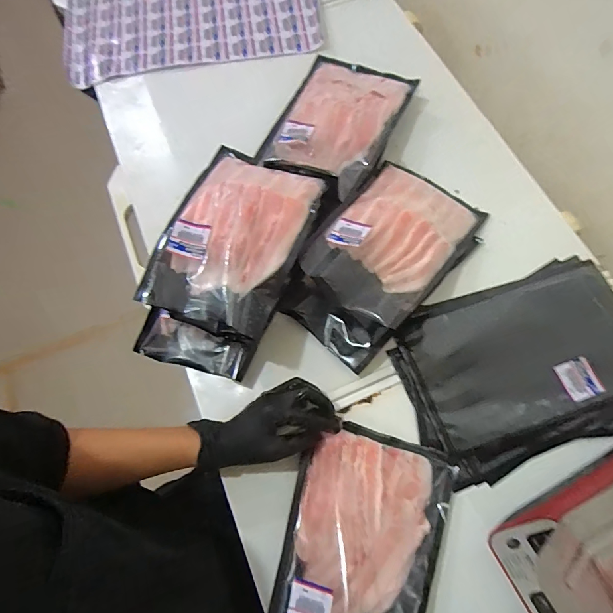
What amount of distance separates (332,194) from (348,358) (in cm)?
24.4

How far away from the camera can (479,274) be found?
1.962 ft

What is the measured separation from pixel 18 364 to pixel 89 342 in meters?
0.285

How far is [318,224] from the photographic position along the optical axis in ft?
1.804

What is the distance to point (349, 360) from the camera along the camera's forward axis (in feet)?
1.815

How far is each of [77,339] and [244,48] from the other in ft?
4.449

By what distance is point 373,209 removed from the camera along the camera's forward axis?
1.895ft

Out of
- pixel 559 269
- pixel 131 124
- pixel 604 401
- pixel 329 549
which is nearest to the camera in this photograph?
pixel 329 549

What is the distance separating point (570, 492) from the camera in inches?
16.90

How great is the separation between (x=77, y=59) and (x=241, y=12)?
1.181ft

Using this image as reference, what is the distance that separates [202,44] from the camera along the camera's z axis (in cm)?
78.3

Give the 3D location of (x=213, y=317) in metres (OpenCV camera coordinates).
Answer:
(-0.120, 0.014, 0.496)

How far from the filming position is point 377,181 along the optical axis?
0.613 m

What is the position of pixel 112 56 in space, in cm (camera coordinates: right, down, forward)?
(-40.0, -51.5, 78.7)

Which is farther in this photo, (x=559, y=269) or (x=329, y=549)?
(x=559, y=269)

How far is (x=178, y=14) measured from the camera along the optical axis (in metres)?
0.821

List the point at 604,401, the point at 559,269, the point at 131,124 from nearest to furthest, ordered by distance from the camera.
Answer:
the point at 604,401
the point at 559,269
the point at 131,124

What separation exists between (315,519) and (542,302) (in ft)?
1.466

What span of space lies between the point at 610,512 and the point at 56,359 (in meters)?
1.813

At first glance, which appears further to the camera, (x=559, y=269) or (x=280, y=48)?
(x=280, y=48)

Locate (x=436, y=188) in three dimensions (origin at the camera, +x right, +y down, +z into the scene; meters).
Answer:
(0.213, -0.195, 0.628)

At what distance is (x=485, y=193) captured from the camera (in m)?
0.659

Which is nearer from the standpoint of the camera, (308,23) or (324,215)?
(324,215)
